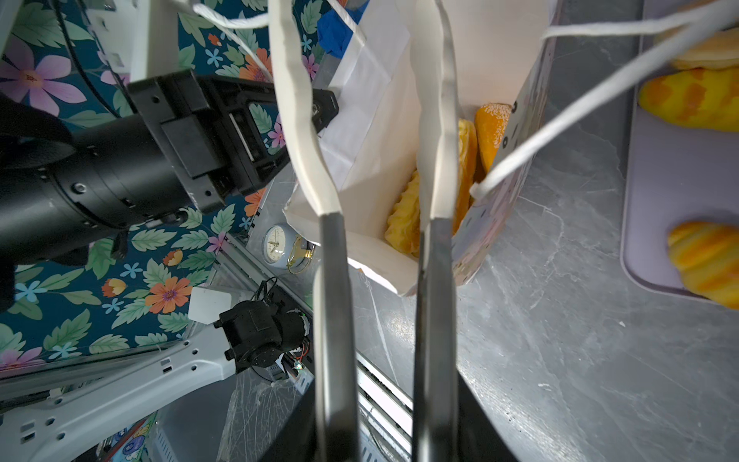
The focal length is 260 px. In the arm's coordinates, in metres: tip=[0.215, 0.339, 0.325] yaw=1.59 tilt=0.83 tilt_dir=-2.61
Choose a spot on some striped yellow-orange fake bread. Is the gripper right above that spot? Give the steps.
Striped yellow-orange fake bread: at (691, 98)
Going straight down, the gripper lands at: (489, 310)
Error right in the image ≈ 0.227 m
Error up in the image ≈ 0.213 m
Image right, in the arm's axes = (cos(yaw), sin(yaw)) = (cos(1.59), sin(1.59)) = (-0.019, 1.000)
Image up, in the arm's axes = (-sin(yaw), cos(yaw)) = (-1.000, -0.019)
Move = error right × image right + error up × image up = 0.227 × (-0.019, 1.000) + 0.213 × (-1.000, -0.019) = (-0.217, 0.223) m
Target = tip + move = (0.215, 0.339) + (-0.217, 0.223) = (-0.002, 0.562) m
Length of the move = √((-0.217)² + 0.223²) = 0.311 m
Lined up (within 0.02 m)? 0.311 ≥ 0.02, so no
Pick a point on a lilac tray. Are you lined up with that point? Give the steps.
Lilac tray: at (683, 162)
Going straight down, the gripper lands at: (489, 310)
Error right in the image ≈ 0.225 m
Error up in the image ≈ 0.159 m
Image right, in the arm's axes = (cos(yaw), sin(yaw)) = (cos(1.59), sin(1.59)) = (-0.019, 1.000)
Image up, in the arm's axes = (-sin(yaw), cos(yaw)) = (-1.000, -0.019)
Move = error right × image right + error up × image up = 0.225 × (-0.019, 1.000) + 0.159 × (-1.000, -0.019) = (-0.163, 0.222) m
Target = tip + move = (0.215, 0.339) + (-0.163, 0.222) = (0.052, 0.561) m
Length of the move = √((-0.163)² + 0.222²) = 0.275 m
Lined up (within 0.02 m)? 0.275 ≥ 0.02, so no
